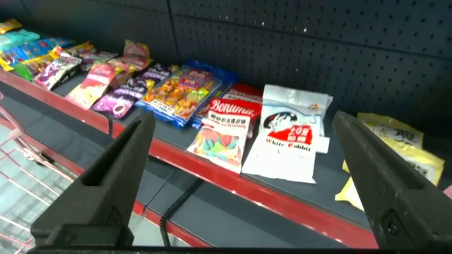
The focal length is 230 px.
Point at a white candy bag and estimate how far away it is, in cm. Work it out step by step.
Pixel: (289, 140)
Opposite edges: (259, 129), (325, 140)
Apparent span = √((325 − 259)² + (140 − 129)²) = 67 px
Real span ≈ 13.7 cm
Distance from the camera = focal length × real span / apparent span = 230 × 13.7 / 67 = 47.0 cm
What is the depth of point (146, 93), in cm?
61.6
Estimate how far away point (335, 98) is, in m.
0.590
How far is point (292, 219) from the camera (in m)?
0.451
